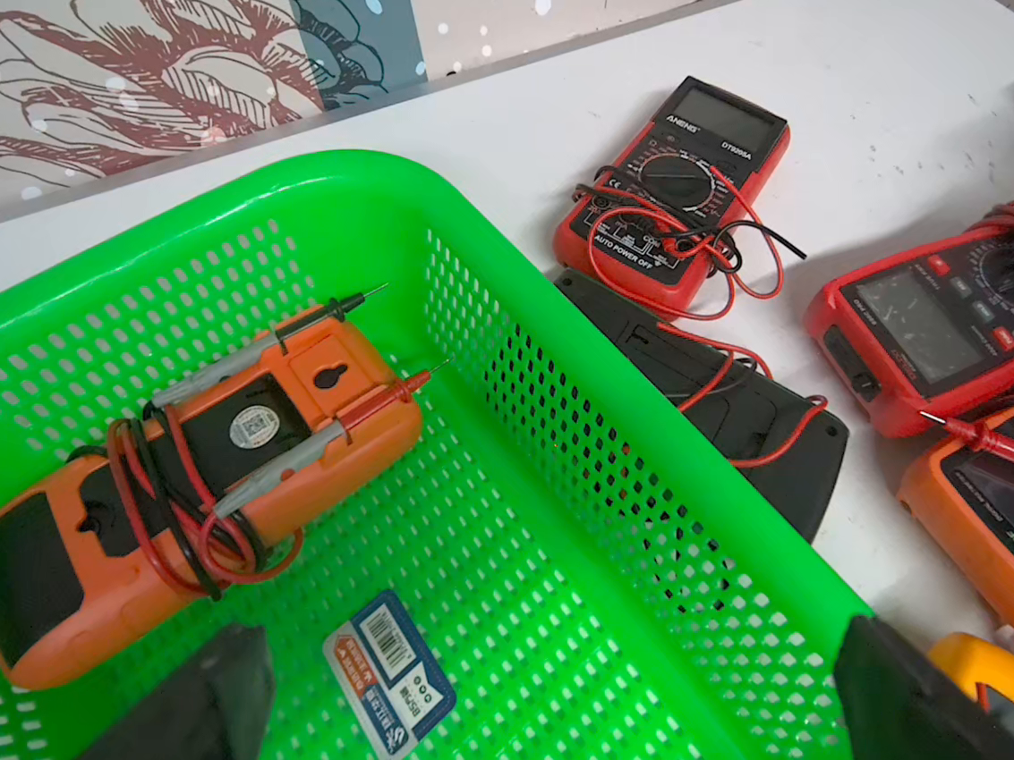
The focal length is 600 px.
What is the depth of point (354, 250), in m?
0.301
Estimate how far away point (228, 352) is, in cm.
30.1
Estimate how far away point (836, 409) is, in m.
0.334
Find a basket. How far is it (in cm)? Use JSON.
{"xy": [628, 612], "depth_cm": 26.5}
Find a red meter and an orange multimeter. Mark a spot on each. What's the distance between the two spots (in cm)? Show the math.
Red meter: pixel (938, 325), depth ~ 30.8 cm
Orange multimeter: pixel (73, 590), depth ~ 22.3 cm
Difference in the image plane ~ 38.4 cm
Depth difference = 30.8 - 22.3 = 8.5 cm
Total distance = sqrt(difference in the image plane**2 + depth difference**2) = sqrt(38.4**2 + 8.5**2) = 39.3 cm
